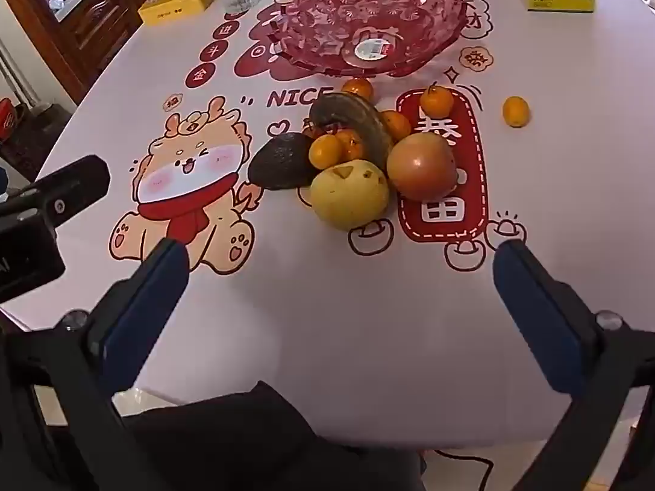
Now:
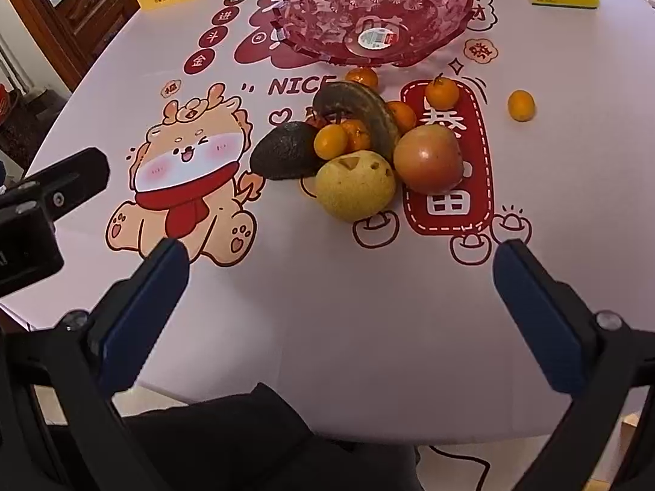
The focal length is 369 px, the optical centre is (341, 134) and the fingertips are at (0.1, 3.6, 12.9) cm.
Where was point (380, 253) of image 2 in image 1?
[375, 260]
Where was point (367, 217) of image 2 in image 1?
[362, 224]
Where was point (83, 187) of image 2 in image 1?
[83, 194]
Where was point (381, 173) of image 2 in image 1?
[374, 181]
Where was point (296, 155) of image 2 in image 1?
[292, 165]
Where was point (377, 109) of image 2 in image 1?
[371, 119]
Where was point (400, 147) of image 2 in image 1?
[393, 156]
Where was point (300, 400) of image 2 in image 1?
[301, 401]
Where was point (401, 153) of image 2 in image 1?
[394, 162]
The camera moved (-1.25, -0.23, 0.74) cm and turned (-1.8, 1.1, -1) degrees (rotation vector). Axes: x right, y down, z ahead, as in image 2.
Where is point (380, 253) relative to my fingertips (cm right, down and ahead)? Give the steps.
Match in image 1: (375, 260)
Lens distortion: small
Corrected for the turn = (375, 260) rotated by (1.8, -1.1, 1) degrees = (365, 248)
Parallax in x = 365 - 380 = -15 px
Pixels from centre = 365 - 341 = 24 px
Depth = (focal length × move right - pixels from centre × move ahead) / parallax = (369 × (-1.25) - 24 × 0.74) / (-15) = (-461.25 - 17.76) / (-15) = -479.01 / (-15) = 31.9 cm
Right of the camera ≈ 3.5 cm
Down from the camera ≈ 10.7 cm
From the fingertips = (right, down, depth) - fingertips = (3.5, 10.7, 31.9) - (0.1, 3.6, 12.9) = (3.4, 7.1, 19.0) cm
Between the fingers? no
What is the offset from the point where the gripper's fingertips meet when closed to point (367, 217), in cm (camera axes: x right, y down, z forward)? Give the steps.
Match in image 1: (362, 224)
Lens distortion: small
Corrected for the turn = (362, 224) rotated by (1.8, -1.1, 1) degrees = (353, 212)
Parallax in x = 353 - 367 = -14 px
Pixels from centre = 353 - 341 = 12 px
Depth = (focal length × move right - pixels from centre × move ahead) / parallax = (369 × (-1.25) - 12 × 0.74) / (-14) = (-461.25 - 8.88) / (-14) = -470.13 / (-14) = 33.6 cm
Right of the camera = (x - centre x) × depth / focal length = (367 - 341) × 33.6 / 369 = 2.4 cm
Down from the camera = (y - centre y) × depth / focal length = (217 - 134) × 33.6 / 369 = 7.6 cm
From the fingertips = (right, down, depth) - fingertips = (2.4, 7.6, 33.6) - (0.1, 3.6, 12.9) = (2.3, 4.0, 20.7) cm
Between the fingers? no
